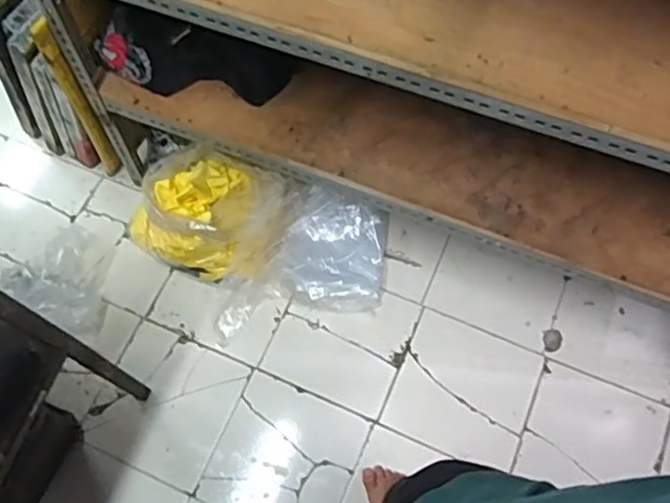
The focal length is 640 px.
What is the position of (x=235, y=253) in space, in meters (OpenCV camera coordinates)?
(-0.232, 0.005, 1.480)

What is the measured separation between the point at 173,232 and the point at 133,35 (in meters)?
0.413

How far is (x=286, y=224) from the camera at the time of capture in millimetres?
1548

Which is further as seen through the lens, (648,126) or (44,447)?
(44,447)

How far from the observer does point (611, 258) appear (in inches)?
45.52

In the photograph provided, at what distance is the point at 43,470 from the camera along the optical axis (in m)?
1.374

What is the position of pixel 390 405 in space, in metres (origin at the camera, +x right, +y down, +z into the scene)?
(0.125, 0.348, 1.440)

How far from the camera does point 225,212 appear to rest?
4.891 feet

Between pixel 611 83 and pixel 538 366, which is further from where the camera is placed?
pixel 538 366

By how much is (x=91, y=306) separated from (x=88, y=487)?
41.0cm

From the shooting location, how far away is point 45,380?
103.4 centimetres

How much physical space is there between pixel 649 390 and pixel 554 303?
28.3cm

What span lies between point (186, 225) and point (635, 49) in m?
0.908

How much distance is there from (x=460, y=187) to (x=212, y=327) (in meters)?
0.686

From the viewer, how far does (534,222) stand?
1171mm

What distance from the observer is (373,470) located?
54.23 inches

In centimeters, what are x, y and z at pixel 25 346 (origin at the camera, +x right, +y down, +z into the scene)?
(-49.0, 15.1, 100.8)

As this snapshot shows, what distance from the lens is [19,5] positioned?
4.305 ft

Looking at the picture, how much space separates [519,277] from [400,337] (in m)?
0.323

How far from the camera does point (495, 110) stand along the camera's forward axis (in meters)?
0.873

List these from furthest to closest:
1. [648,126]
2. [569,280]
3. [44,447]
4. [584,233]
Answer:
[569,280]
[44,447]
[584,233]
[648,126]

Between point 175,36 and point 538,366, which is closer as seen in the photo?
point 175,36

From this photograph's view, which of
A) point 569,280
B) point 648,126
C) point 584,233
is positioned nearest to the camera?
point 648,126
